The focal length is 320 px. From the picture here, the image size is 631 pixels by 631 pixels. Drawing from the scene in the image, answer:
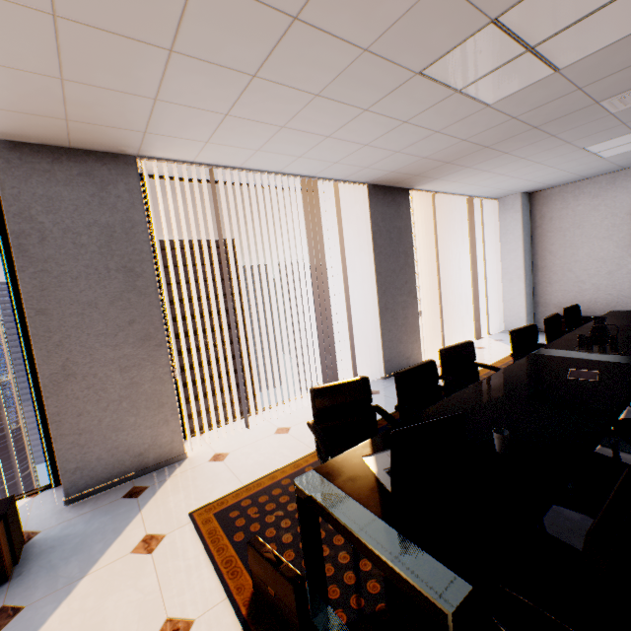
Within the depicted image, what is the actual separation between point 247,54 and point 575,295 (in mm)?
7372

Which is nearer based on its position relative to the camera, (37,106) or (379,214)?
(37,106)

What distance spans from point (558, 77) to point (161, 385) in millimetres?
4291

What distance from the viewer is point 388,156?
3.67 m

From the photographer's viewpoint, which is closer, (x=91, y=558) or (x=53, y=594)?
(x=53, y=594)

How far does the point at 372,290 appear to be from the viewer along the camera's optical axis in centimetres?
491

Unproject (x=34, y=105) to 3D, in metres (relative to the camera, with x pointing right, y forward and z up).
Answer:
(-1.85, 2.07, 1.37)

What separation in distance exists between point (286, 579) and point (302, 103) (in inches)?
118

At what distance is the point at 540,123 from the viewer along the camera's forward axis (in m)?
3.25

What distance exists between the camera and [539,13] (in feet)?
5.80

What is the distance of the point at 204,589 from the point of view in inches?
70.7

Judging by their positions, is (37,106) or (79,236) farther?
(79,236)

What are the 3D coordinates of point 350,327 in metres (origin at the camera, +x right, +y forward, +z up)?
(0.58, 5.26, -0.21)

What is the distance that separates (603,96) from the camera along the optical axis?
2.81 metres

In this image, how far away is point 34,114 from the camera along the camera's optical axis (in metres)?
2.16

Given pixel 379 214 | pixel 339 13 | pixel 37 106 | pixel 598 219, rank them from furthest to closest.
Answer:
pixel 598 219 → pixel 379 214 → pixel 37 106 → pixel 339 13

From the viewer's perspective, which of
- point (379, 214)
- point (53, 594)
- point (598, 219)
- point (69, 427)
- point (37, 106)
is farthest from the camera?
point (598, 219)

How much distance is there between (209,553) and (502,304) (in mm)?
7363

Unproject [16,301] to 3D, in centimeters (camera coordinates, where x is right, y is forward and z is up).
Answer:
(-267, 281, 13)

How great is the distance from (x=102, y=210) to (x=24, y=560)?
8.82ft

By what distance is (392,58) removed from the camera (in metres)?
2.00

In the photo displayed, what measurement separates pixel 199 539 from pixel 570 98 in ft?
15.2

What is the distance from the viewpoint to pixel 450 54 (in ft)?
6.65
